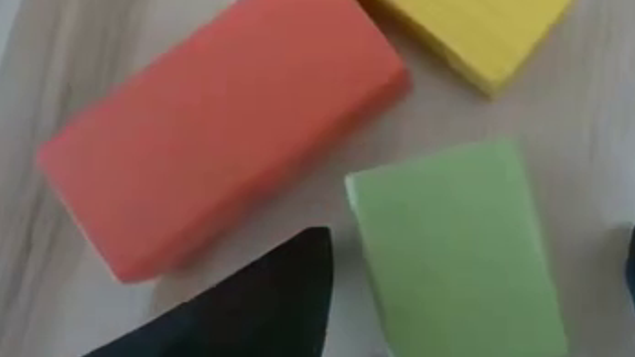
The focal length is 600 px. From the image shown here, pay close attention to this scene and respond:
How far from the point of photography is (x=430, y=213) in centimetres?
9.4

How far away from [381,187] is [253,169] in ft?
0.074

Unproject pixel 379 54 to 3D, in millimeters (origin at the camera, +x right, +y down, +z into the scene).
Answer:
(11, -21, 100)

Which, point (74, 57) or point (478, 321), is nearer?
point (478, 321)

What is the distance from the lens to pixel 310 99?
10.2 centimetres

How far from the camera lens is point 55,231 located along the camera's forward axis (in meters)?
0.126

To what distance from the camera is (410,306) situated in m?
0.094

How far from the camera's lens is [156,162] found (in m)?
0.107

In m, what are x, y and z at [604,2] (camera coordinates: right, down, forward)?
(0.055, -0.034, 0.106)

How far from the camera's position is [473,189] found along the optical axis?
9.3cm

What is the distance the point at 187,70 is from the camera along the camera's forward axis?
10.6 cm

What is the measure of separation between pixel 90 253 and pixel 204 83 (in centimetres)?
4.3

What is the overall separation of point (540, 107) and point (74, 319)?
9.8 centimetres

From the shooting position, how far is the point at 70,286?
0.125 meters

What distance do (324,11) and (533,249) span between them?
0.173 feet

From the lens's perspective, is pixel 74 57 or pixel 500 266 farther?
pixel 74 57

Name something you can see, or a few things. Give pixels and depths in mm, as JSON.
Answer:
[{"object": "light green block", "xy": [458, 264], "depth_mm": 93}, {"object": "red block", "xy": [220, 110], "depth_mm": 105}]
